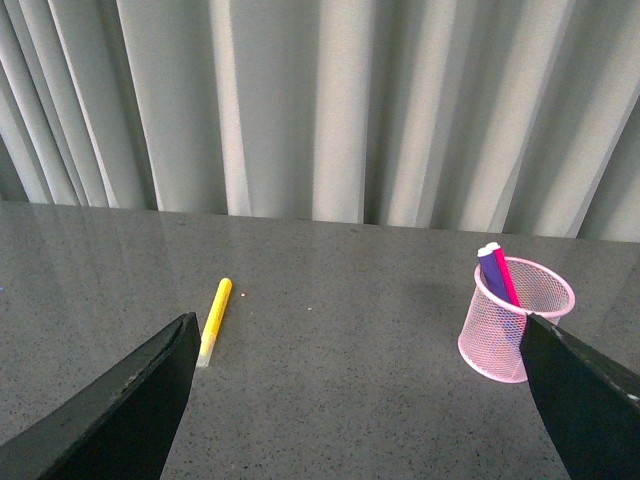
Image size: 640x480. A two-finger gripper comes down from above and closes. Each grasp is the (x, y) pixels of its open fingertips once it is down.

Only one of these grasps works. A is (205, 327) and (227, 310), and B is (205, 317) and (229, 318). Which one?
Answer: B

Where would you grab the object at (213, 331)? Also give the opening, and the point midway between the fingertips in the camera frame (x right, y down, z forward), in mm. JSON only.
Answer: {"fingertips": [[201, 317], [232, 319]], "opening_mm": 35, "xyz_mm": [-119, 84, 459]}

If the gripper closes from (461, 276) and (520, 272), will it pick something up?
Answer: Yes

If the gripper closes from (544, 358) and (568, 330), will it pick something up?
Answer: No

